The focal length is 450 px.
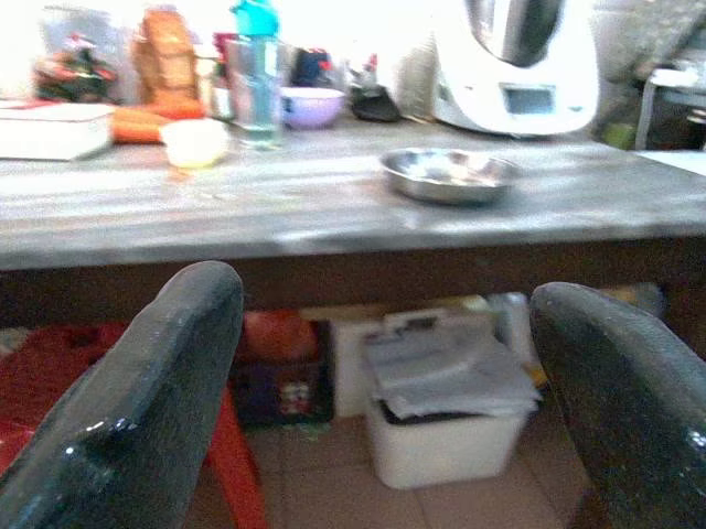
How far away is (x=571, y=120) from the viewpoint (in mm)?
791

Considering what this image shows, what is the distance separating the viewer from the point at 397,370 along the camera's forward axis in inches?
34.92

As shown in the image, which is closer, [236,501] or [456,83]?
[236,501]

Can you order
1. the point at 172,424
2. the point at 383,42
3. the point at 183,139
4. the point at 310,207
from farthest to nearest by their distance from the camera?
the point at 383,42, the point at 183,139, the point at 310,207, the point at 172,424

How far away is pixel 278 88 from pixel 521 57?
45.7cm

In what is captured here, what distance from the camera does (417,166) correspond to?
520 mm

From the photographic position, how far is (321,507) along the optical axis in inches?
35.73

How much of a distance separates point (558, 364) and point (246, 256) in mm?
310

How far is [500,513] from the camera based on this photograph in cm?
90.8

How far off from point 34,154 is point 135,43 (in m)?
0.35

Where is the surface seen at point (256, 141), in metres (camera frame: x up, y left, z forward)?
(0.177, 0.147, 0.657)

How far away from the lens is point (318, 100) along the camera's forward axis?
0.78m

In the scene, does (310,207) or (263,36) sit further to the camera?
(263,36)

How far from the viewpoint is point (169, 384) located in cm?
6.3

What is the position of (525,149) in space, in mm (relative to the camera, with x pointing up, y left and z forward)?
(182, -274, 720)

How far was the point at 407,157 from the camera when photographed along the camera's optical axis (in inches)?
20.56

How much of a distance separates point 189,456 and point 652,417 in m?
0.07

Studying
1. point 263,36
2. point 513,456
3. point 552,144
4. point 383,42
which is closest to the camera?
point 263,36

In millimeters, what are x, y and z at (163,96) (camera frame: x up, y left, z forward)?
(307, 358, 824)

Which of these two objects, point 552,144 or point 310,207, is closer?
point 310,207

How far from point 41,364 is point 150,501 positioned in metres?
0.68

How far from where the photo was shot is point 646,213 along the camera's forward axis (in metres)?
0.46

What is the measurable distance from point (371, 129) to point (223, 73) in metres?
0.29
